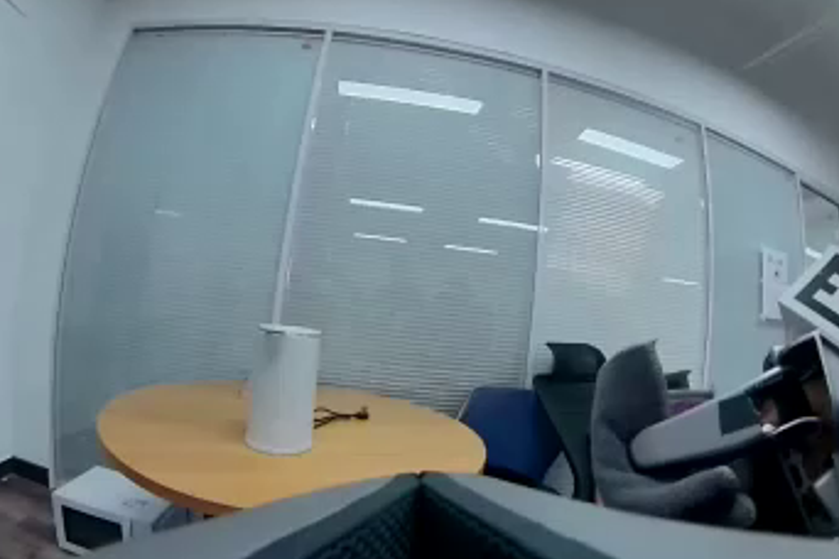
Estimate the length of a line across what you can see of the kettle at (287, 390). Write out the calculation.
True span ≈ 13.5 cm
Edge pixels: (250, 387), (316, 393)
Span in the image = √((316 − 250)² + (393 − 387)²) = 66 px
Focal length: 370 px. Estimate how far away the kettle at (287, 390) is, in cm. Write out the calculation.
Distance = focal length × true span ÷ span in the image = 370 × 13.5 ÷ 66 = 75.7 cm
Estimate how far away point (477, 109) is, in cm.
160.0
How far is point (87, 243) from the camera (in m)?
1.32
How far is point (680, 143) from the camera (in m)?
1.77
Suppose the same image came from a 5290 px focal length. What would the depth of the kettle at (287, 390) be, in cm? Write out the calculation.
Distance = focal length × true span ÷ span in the image = 5290 × 13.5 ÷ 66 = 1082.0 cm
